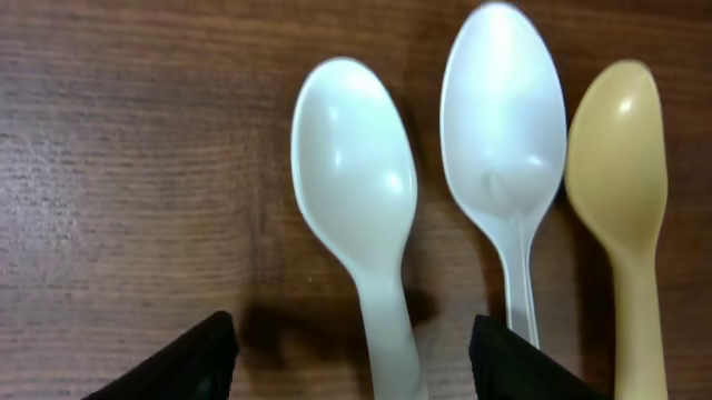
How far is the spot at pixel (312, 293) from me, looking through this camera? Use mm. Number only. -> 104
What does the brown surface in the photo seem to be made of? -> Wood, or a wood-look material
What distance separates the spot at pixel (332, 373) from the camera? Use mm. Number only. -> 105
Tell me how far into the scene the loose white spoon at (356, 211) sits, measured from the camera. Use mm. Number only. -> 94
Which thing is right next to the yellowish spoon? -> A white spoon is right next to the yellowish spoon.
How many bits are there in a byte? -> Eight bits
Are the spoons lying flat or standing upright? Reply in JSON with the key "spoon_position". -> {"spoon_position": "lying flat"}
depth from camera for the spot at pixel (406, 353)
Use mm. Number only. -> 99
